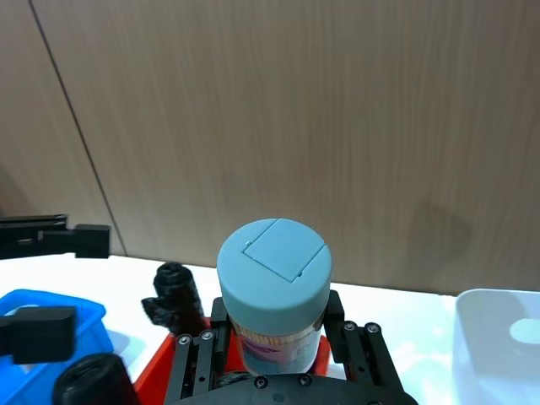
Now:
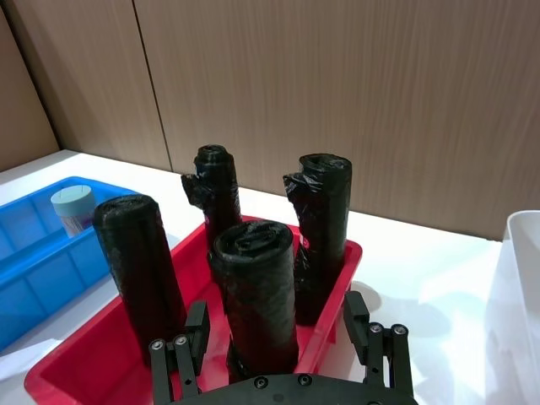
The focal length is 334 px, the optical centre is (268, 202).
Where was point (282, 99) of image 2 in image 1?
[231, 183]
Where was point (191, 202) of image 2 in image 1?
[154, 323]
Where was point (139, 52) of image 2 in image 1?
[79, 145]
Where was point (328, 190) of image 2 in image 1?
hidden
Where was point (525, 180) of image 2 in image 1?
[460, 241]
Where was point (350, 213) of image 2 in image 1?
hidden
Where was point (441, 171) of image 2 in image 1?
[388, 239]
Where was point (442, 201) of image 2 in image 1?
[394, 264]
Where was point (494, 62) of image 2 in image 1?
[417, 146]
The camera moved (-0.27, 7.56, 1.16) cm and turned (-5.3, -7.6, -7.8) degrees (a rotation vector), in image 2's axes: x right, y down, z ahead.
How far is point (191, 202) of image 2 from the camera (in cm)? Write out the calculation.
In image 1: (154, 323)
Lens distortion: small
Corrected for the turn = (154, 323) rotated by (5.3, 7.6, 7.8) degrees = (192, 273)
Shift in y = 273 − 202 = 71 px
Pixels from centre = 273 − 202 = 71 px
Depth = (focal length × move down − pixels from centre × move ahead) / shift = (334 × 7.56 − 71 × 1.16) / 71 = (2525.04 − 82.36) / 71 = 2442.68 / 71 = 34.4 cm
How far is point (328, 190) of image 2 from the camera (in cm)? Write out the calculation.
In image 1: hidden, so can't triangulate
Depth ≈ 26.4 cm
